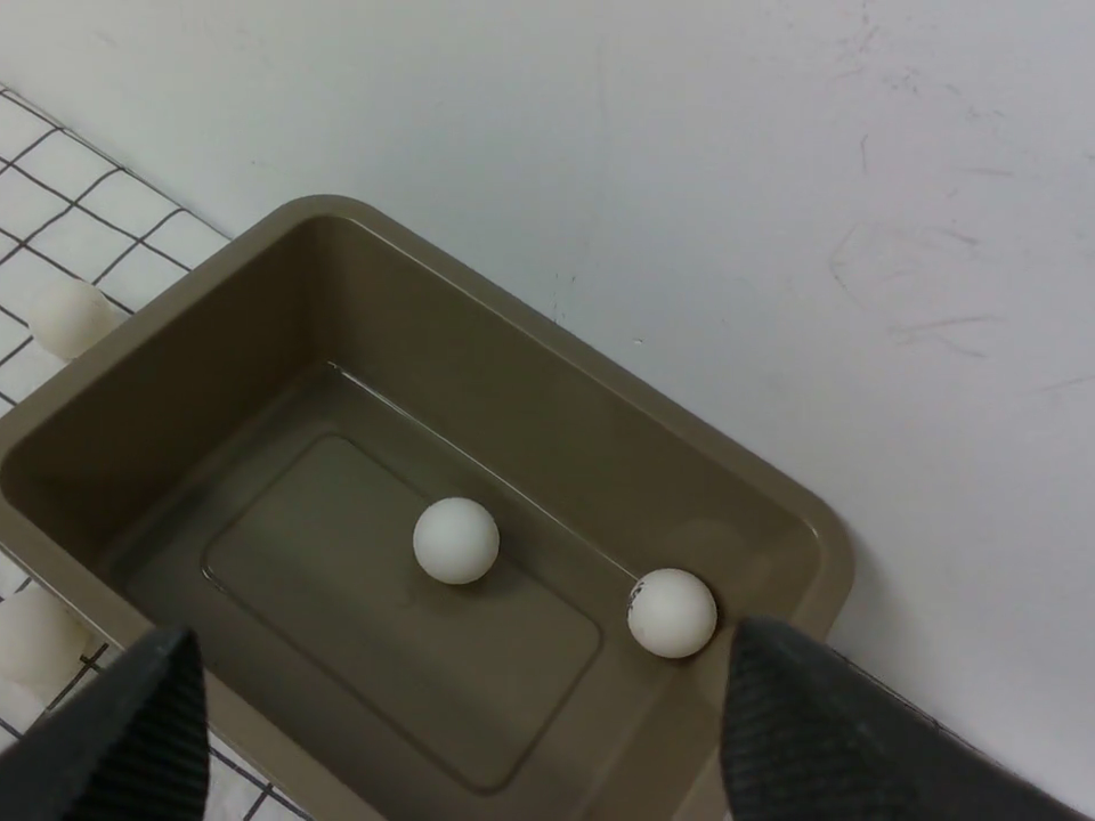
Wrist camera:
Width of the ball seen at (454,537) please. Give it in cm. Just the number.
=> 4.0
